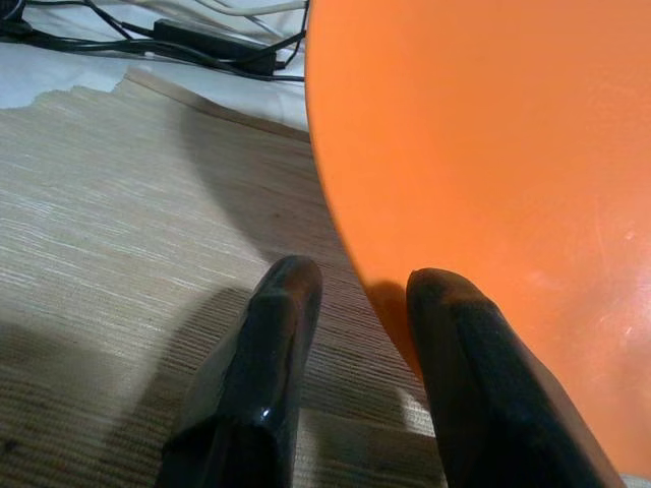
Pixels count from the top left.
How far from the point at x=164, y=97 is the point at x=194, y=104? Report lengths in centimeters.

2.2cm

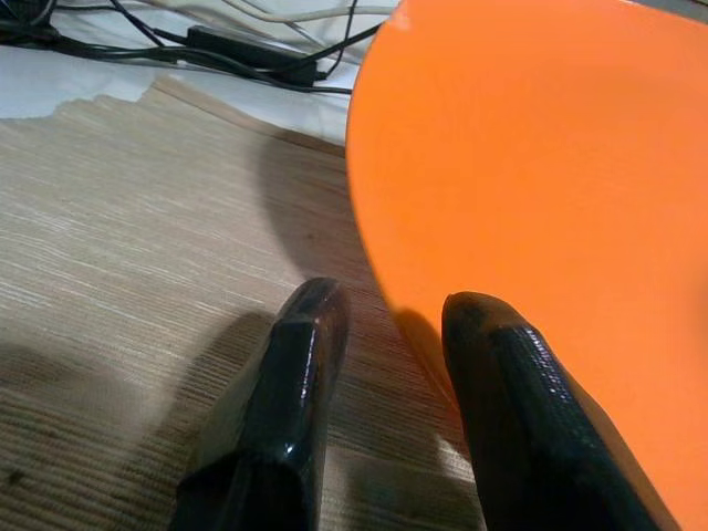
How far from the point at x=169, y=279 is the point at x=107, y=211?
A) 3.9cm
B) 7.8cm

A

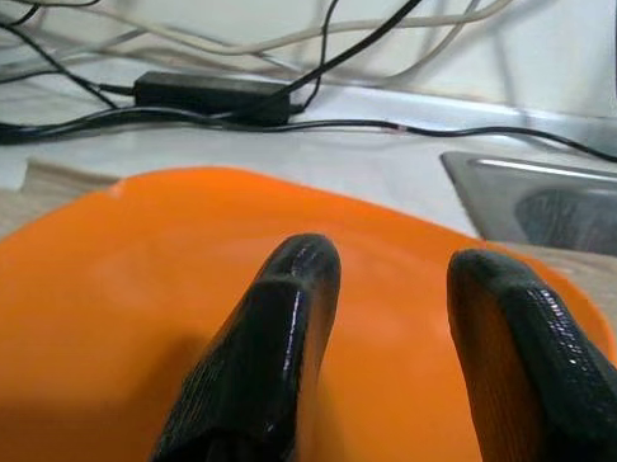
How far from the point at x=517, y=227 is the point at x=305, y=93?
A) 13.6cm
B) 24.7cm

B

